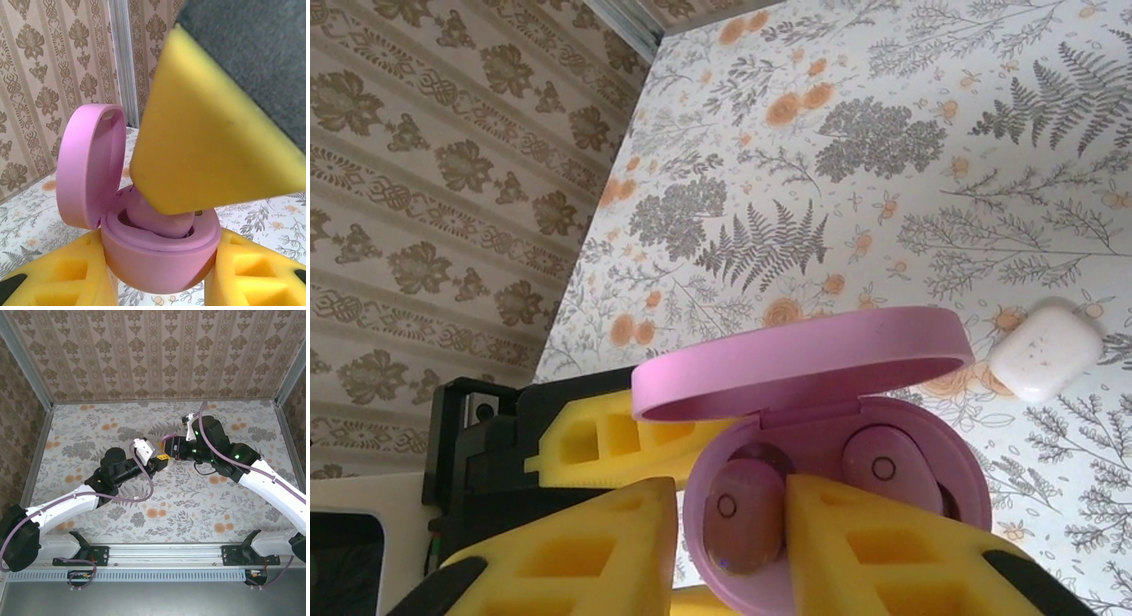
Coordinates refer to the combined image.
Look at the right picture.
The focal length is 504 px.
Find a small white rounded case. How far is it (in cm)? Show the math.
Pixel: (1045, 349)
Edges: (1007, 389), (1082, 321)
Apparent size = sqrt((1082 - 1007)^2 + (389 - 321)^2) = 101 px
Physical size ≈ 6.0 cm
Distance from the camera = focal length * physical size / apparent size = 504 * 6.0 / 101 = 29.9 cm
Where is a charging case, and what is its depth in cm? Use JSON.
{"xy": [811, 362], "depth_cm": 7.3}
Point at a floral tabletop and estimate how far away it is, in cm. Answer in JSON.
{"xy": [875, 154], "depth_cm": 45.0}
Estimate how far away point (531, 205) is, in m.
0.71
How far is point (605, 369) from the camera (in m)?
0.58
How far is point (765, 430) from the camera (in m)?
0.11
